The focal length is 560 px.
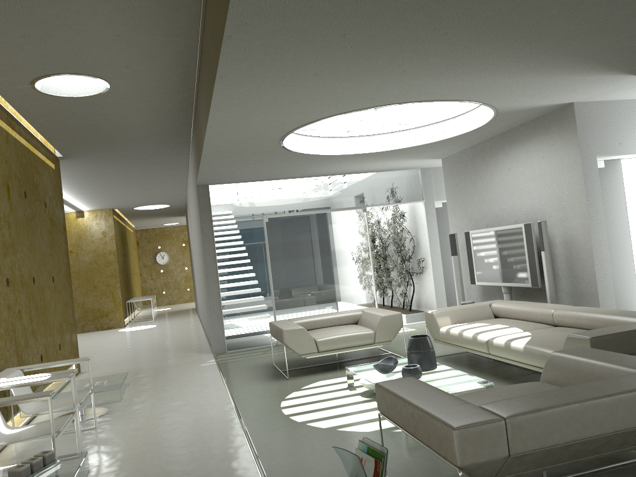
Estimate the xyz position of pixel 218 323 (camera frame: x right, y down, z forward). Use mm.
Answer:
(-1592, 1357, 8882)

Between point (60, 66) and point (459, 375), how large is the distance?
4444mm

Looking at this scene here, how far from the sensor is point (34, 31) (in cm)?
422

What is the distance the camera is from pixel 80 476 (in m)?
3.24

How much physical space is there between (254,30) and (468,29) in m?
1.39

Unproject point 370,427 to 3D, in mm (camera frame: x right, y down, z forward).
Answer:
(404, 1463, 4315)

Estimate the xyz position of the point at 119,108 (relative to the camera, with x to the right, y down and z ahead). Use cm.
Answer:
(-228, -149, 640)

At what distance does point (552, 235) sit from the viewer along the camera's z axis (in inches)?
259

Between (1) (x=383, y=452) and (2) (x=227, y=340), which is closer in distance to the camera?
(1) (x=383, y=452)

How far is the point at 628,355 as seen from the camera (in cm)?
327

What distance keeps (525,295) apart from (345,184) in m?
3.60

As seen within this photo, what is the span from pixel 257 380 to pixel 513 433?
442 cm

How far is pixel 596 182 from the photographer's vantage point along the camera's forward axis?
19.8 feet

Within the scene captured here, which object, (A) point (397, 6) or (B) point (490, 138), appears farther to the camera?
(B) point (490, 138)

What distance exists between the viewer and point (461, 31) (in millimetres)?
3589

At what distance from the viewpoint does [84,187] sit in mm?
11516

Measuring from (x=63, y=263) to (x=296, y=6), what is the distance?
6.50 m

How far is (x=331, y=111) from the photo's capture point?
206 inches

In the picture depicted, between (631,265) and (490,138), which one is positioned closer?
(631,265)

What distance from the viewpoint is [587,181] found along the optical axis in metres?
6.00

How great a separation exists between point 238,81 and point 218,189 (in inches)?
198

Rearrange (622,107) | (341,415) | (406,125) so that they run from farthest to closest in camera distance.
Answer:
(406,125) > (622,107) > (341,415)

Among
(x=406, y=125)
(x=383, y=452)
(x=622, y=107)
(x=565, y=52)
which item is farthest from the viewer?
(x=406, y=125)
